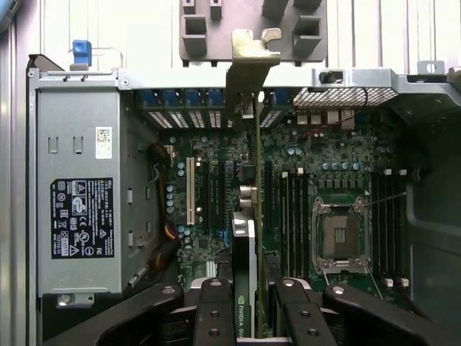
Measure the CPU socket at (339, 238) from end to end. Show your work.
Actual span ≈ 8.6 cm
Edge pixels: (339, 204), (340, 271)
Apparent span = √((340 − 339)² + (271 − 204)²) = 67 px
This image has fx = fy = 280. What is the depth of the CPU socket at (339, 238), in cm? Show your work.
Depth = focal length × actual span / apparent span = 280 × 8.6 / 67 = 35.9 cm
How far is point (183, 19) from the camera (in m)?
0.353
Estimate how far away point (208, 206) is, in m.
0.370
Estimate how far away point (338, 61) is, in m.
0.403
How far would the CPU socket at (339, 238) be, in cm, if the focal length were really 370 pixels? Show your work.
Depth = focal length × actual span / apparent span = 370 × 8.6 / 67 = 47.5 cm
